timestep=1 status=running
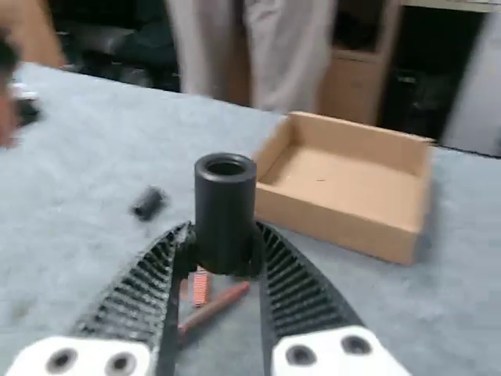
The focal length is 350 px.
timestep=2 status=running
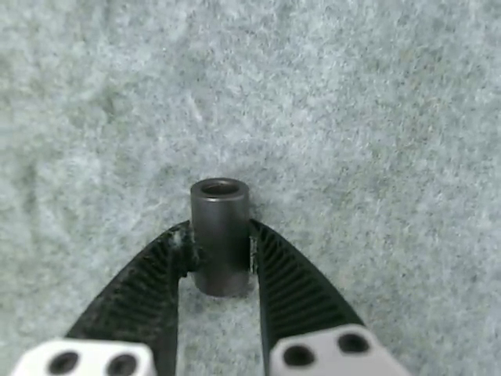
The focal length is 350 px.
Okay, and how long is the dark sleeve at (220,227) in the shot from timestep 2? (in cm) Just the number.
3.9

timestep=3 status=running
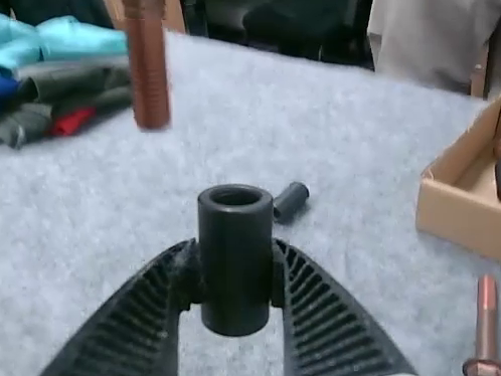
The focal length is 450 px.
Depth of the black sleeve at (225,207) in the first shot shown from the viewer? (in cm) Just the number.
11.0

